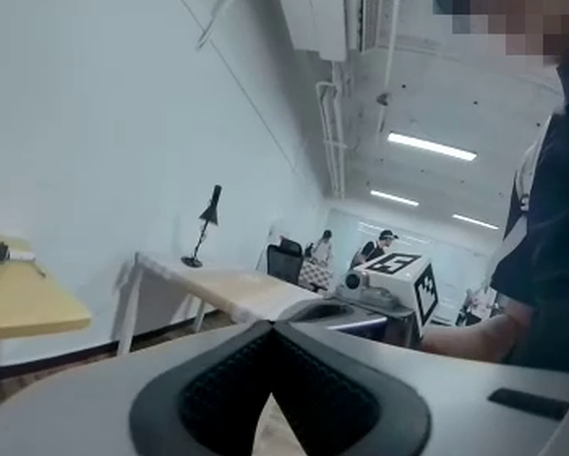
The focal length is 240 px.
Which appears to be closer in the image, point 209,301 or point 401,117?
point 209,301

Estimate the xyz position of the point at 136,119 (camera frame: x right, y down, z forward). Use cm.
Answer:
(-75.7, -54.7, 105.3)

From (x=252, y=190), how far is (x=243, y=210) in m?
0.227

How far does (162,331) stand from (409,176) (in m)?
6.116

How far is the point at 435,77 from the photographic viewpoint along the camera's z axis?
8.264 ft

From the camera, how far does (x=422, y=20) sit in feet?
5.615

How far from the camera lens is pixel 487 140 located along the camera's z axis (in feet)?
10.650

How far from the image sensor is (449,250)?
18.620 feet

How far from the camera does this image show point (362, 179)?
610.9 cm

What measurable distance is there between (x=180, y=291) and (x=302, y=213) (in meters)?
3.091

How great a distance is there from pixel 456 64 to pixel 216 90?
276.2 centimetres

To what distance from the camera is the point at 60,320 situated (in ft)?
1.437

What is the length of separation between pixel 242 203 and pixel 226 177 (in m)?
0.451

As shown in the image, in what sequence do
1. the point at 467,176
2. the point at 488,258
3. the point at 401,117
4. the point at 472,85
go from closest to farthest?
the point at 472,85, the point at 401,117, the point at 467,176, the point at 488,258

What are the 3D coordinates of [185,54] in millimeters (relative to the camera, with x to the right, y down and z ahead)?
(-574, -1008, 1152)

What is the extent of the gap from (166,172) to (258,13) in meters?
1.541

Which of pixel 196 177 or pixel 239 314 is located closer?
pixel 239 314

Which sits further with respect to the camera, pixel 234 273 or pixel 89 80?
pixel 234 273

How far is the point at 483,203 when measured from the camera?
5.353m

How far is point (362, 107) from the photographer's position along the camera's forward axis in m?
3.791

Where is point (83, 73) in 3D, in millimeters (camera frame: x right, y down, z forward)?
(-836, -624, 709)

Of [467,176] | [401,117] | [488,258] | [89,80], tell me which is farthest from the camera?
[488,258]

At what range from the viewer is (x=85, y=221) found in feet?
3.189
